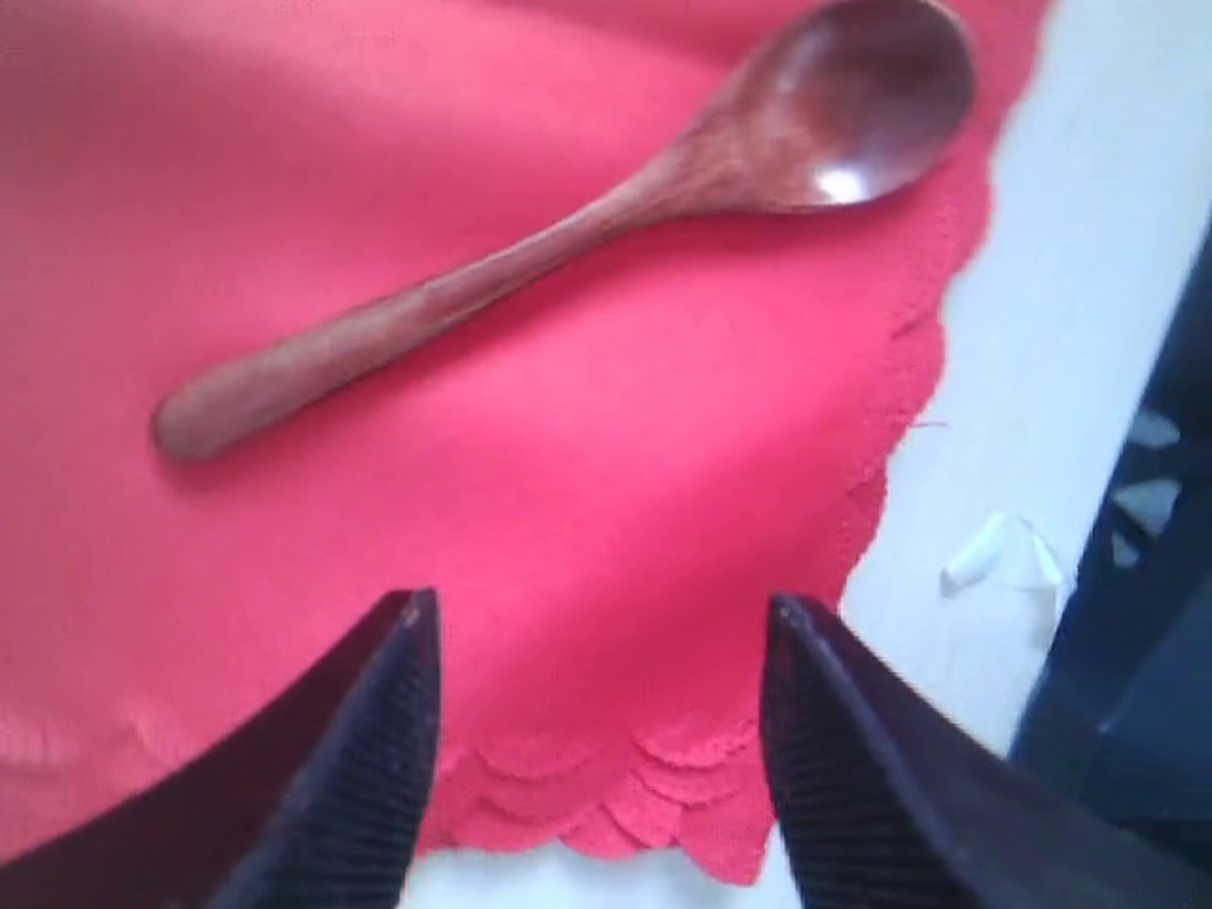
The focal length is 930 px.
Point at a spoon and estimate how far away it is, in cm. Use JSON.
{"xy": [570, 228], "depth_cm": 19.6}
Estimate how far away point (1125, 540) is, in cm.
25.5
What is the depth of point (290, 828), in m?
0.07
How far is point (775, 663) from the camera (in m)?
0.11
